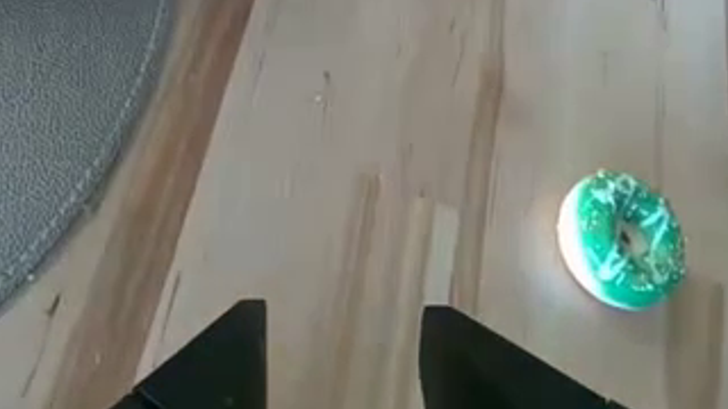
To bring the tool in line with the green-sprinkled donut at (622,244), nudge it right.
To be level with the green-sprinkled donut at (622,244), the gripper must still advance 0.135 m.
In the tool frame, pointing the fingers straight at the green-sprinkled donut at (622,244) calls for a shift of 0.101 m right and 0.039 m down.
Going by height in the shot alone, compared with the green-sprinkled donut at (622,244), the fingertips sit lower.
